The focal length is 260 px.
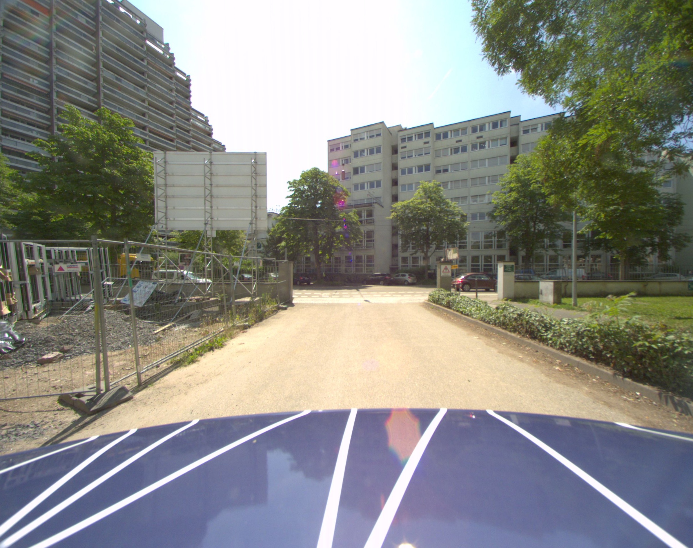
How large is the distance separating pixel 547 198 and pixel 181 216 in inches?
539

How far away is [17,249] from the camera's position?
7.87 meters

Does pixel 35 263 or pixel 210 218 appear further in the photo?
pixel 210 218

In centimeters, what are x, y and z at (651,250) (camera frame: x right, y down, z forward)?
(3823, -290, 3181)

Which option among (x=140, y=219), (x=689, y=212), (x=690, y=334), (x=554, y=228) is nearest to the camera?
(x=690, y=334)

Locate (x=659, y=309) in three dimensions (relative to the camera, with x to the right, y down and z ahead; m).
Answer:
(11.01, 1.25, 8.90)

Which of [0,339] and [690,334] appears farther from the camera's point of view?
[690,334]

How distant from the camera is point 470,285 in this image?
20049 mm

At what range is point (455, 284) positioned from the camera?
54.6 feet

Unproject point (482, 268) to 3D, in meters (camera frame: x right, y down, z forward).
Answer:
(21.40, -0.83, 40.89)

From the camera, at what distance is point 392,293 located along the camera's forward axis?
20.8 m

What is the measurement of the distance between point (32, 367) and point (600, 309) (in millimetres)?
15105

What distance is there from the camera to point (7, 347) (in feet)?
15.9

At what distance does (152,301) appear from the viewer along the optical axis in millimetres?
9575

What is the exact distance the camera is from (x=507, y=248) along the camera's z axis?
3922cm

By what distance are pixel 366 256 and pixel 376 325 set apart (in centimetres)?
3267

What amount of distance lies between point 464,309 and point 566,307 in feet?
16.1

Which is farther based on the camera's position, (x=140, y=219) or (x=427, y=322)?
(x=140, y=219)

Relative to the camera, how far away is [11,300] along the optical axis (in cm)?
724

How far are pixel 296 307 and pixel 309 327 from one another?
4.32 m

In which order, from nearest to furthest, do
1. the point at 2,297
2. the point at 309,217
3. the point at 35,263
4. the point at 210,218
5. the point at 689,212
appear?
the point at 2,297, the point at 35,263, the point at 210,218, the point at 309,217, the point at 689,212

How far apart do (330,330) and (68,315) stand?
10.8 m

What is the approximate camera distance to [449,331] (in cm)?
696
